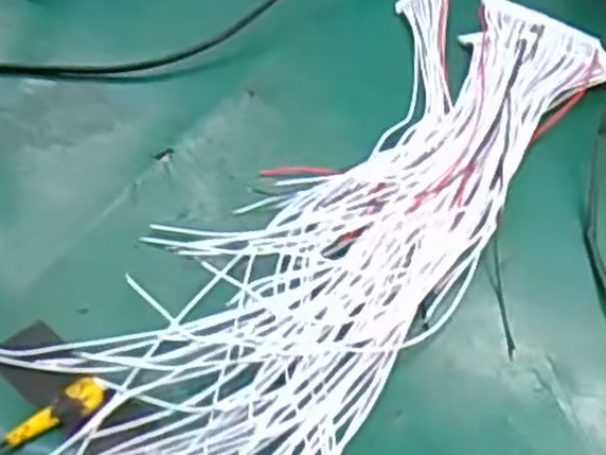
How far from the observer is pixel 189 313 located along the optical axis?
368mm

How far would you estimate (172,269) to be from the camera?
0.38 meters

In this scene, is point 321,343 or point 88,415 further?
point 321,343

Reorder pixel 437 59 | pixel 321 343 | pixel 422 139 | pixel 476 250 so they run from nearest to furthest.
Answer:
pixel 321 343
pixel 476 250
pixel 422 139
pixel 437 59

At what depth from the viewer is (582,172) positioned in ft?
1.50

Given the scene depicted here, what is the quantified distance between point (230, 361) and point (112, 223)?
0.10 metres

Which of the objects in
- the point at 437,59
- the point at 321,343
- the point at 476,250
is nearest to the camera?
the point at 321,343

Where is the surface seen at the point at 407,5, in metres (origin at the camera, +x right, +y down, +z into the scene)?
(0.066, -0.143, 0.533)

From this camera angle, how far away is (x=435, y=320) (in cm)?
39.0

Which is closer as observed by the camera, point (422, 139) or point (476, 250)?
point (476, 250)

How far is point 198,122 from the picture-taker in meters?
0.46

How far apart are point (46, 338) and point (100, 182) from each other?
0.10 meters

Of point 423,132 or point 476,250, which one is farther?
point 423,132

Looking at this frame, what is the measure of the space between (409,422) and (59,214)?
196 mm

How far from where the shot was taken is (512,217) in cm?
43.1

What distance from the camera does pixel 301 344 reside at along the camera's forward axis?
0.36 metres

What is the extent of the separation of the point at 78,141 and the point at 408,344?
20.9 cm

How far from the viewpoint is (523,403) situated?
370 millimetres

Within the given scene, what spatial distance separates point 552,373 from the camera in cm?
38.2

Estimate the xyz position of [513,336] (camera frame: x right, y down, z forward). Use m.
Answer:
(0.096, 0.050, 0.391)

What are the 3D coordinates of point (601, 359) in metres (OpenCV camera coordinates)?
(0.135, 0.059, 0.391)

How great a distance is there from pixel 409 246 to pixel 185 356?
0.12 meters

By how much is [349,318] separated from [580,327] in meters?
0.11
